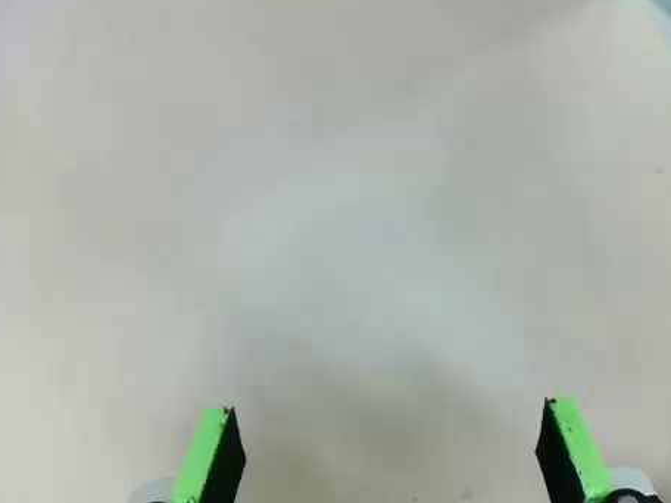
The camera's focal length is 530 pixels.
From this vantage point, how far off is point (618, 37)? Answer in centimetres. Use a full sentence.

From the lens, point (618, 37) is about 29.4cm away.

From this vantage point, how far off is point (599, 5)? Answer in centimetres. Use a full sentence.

From the lens, point (599, 5) is about 29.7cm away.

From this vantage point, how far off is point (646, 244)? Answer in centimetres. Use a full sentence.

From the lens, point (646, 244) is about 27.1cm away.

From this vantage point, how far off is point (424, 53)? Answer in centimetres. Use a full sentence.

From the lens, point (424, 53) is about 27.8cm away.

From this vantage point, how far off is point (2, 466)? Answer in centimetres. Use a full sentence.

From the lens, point (2, 466) is about 22.4cm away.

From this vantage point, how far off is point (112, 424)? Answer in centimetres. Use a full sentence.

From the lens, point (112, 424) is about 23.4cm away.

